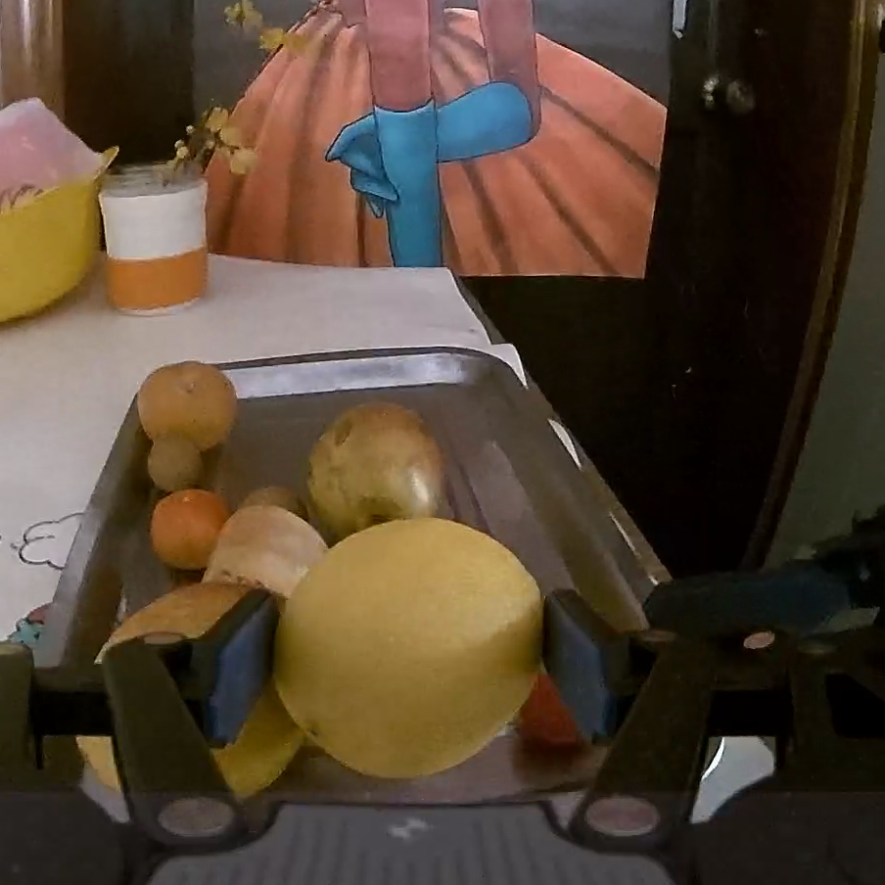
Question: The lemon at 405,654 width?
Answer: 2.1 inches.

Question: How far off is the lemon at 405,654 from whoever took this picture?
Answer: 4.9 inches.

